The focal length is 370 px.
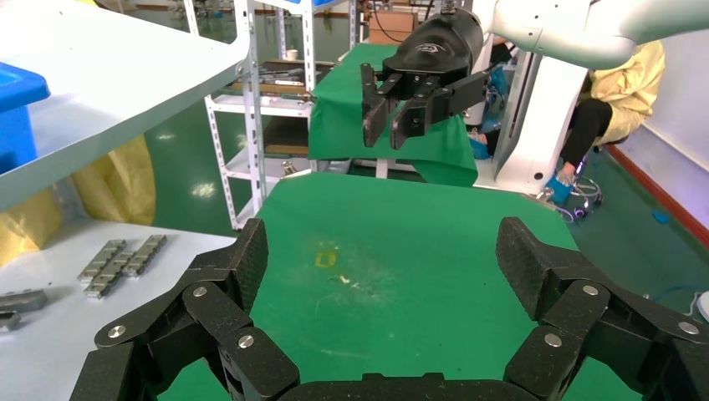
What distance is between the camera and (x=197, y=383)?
1.359 feet

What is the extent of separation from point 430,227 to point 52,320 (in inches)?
26.85

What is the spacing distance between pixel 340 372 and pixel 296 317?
0.341ft

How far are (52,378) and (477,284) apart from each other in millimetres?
655

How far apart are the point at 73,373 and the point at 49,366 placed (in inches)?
1.66

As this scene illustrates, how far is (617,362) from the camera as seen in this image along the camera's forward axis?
10.1cm

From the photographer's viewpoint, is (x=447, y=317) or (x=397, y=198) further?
(x=397, y=198)

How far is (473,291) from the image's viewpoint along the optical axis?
588mm

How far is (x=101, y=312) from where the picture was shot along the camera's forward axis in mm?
624

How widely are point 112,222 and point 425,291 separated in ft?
2.401

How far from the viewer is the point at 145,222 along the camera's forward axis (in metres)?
0.884

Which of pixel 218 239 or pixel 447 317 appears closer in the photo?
pixel 447 317

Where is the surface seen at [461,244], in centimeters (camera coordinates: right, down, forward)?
(19.8, 7.4, 68.1)

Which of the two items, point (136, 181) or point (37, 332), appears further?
point (136, 181)

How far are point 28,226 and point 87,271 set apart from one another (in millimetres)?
151

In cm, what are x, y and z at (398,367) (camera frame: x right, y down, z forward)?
(5.5, 20.8, 46.5)

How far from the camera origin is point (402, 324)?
0.523 metres

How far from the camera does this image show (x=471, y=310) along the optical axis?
0.555 metres

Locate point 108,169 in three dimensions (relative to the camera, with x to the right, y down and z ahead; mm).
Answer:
(-542, -79, 791)

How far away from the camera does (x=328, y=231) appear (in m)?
0.687

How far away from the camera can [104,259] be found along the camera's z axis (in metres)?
0.719
